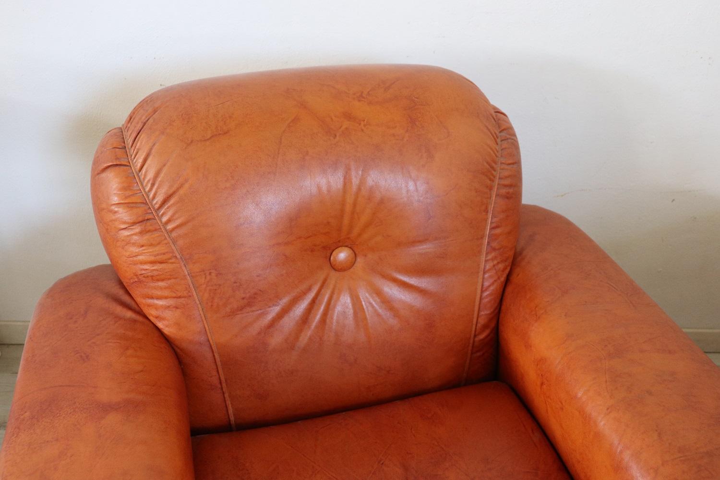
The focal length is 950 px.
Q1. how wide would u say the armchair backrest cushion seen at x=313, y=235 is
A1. 0.64 meters

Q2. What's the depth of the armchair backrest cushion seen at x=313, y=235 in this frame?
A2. 1.46 meters

